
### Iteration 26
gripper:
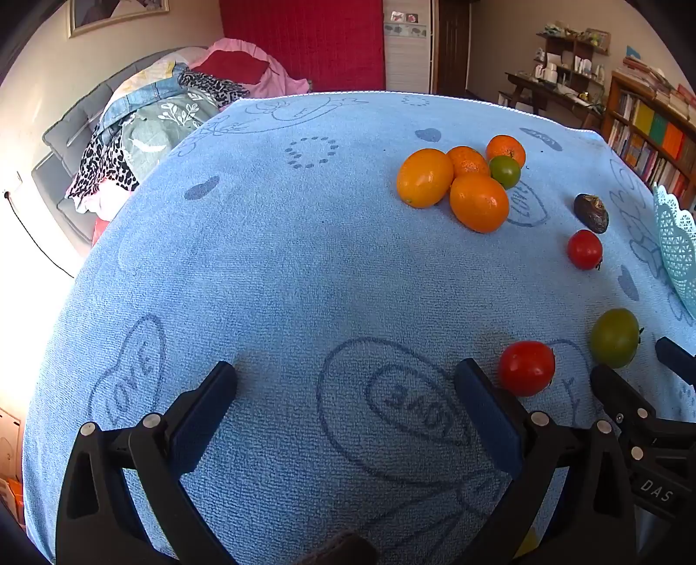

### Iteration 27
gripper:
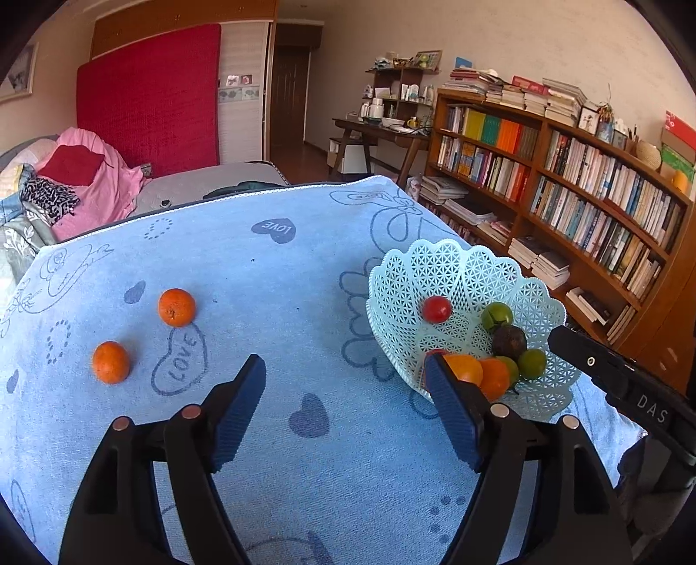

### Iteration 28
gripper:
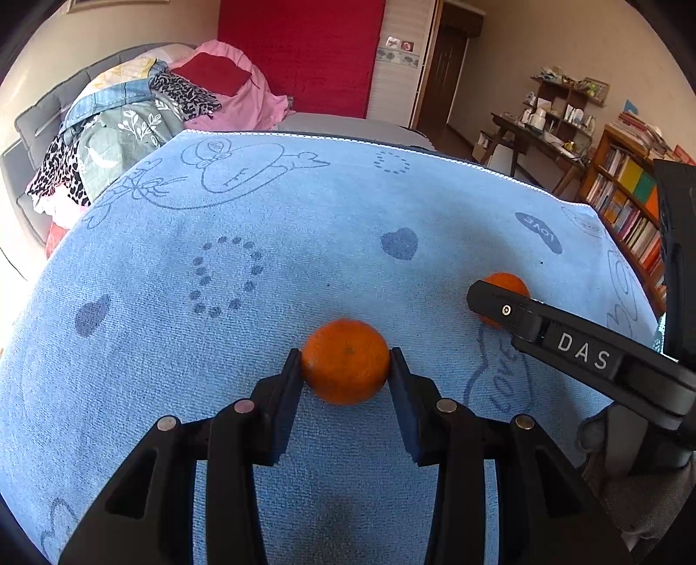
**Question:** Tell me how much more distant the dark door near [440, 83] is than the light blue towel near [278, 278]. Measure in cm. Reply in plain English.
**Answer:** That's about 360.3 cm.

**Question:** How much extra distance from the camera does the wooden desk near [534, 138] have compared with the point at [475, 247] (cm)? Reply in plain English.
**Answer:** The gap is 112.0 cm.

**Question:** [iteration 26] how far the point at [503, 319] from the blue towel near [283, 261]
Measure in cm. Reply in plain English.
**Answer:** Somewhere around 12.5 cm.

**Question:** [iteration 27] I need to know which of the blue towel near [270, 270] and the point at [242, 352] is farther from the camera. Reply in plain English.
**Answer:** Looks like the blue towel near [270, 270].

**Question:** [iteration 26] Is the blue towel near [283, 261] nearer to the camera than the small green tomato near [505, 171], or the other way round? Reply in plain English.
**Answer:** The blue towel is nearer.

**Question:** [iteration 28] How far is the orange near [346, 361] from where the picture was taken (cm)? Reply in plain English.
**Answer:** Looks like 10.4 cm.

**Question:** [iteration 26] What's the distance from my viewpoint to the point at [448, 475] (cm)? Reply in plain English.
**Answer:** Its depth is about 8.3 cm.

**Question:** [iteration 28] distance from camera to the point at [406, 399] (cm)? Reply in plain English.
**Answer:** It's 8.5 cm away.

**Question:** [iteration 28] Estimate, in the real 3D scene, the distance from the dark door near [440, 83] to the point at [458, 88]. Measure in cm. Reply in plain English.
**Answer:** Roughly 38.1 cm.

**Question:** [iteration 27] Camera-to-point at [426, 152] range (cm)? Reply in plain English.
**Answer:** Approximately 181.6 cm.

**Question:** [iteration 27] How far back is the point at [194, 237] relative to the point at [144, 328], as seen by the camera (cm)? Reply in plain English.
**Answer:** Just about 12.8 cm.

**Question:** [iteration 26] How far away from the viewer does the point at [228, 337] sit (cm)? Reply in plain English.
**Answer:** I'd estimate 12.1 cm.

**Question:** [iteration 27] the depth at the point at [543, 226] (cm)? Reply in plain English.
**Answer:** The point at [543, 226] sits about 102.5 cm away.

